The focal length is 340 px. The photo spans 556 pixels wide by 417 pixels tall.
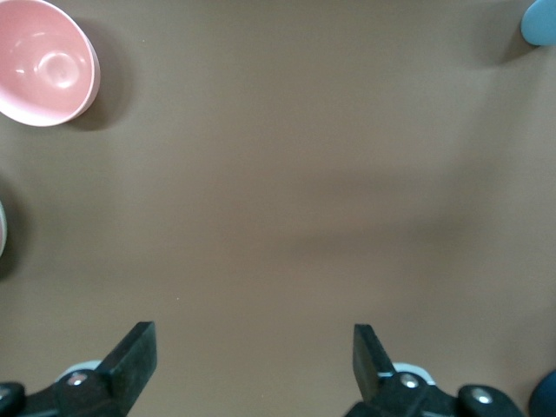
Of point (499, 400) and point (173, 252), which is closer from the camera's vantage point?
point (499, 400)

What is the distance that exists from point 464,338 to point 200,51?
586mm

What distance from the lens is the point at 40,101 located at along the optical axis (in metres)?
0.428

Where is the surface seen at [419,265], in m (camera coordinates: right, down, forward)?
(0.211, 0.084, 0.508)

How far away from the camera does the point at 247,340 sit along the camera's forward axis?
0.527 meters

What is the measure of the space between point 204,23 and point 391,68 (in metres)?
0.250

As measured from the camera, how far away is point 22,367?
523 millimetres

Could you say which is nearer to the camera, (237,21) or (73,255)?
(237,21)

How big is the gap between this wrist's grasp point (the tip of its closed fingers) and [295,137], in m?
0.335

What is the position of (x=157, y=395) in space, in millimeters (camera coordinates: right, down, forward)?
(-200, 303, 543)

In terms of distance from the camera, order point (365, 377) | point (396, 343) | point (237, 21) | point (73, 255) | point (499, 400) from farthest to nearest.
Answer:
point (396, 343) → point (73, 255) → point (237, 21) → point (365, 377) → point (499, 400)

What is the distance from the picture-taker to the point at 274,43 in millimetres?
432

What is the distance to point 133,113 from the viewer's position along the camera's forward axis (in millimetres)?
445

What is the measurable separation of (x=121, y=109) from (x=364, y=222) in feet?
1.211

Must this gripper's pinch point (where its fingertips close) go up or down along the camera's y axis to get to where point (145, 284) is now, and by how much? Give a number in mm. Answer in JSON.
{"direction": "down", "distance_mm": 52}

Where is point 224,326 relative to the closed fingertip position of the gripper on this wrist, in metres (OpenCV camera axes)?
(-0.075, 0.120, 0.355)

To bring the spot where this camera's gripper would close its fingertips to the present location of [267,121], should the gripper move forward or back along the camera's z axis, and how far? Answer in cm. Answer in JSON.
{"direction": "forward", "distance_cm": 28.8}

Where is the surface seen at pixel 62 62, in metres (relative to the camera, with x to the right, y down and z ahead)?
(-0.276, -0.187, 0.421)

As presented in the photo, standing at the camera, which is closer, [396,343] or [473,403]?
[473,403]

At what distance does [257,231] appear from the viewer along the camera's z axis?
48.5 cm

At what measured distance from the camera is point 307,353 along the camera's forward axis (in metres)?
0.535

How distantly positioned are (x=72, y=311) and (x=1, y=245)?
0.441ft

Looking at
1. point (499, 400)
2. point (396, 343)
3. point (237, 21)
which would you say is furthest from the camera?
point (396, 343)

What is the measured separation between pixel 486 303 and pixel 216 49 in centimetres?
55.1

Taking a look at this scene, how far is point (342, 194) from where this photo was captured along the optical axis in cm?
47.7

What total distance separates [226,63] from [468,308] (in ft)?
1.689

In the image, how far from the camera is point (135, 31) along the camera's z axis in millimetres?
424
